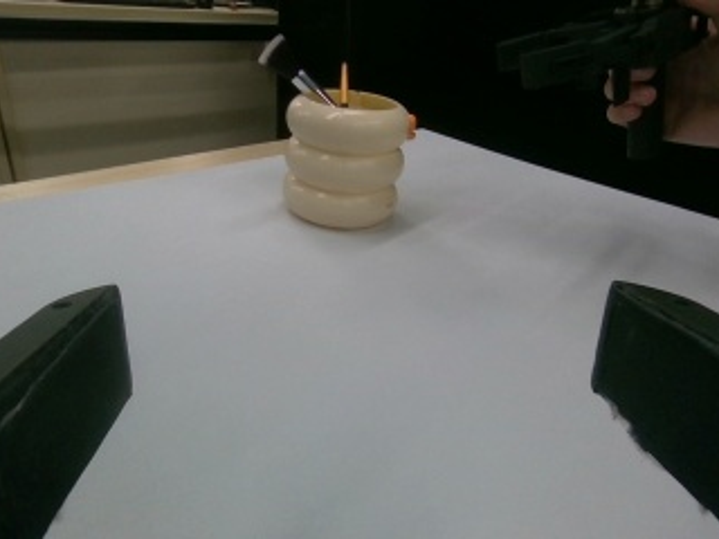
Going by depth from the camera, is the spot at (484, 362) the nearer one relative to the spot at (677, 43)? (yes/no)
=> Yes.
quick check: the holder at pixel (344, 169) or the spot at (439, 142) closer to cam?
=> holder at pixel (344, 169)
Work out how far the holder at pixel (344, 169) is from the spot at (396, 427). In m, please. Number only.
=> 0.214
Guess how far the spot at (212, 230) is from the lens. In m, please. Number only.
=> 0.380
From where the camera is, is the spot at (401, 277) the more distant one compared to the spot at (279, 457)? (yes/no)
=> Yes.
Looking at this photo, what's the depth of the spot at (396, 427) (m)? Number only.
=> 0.233
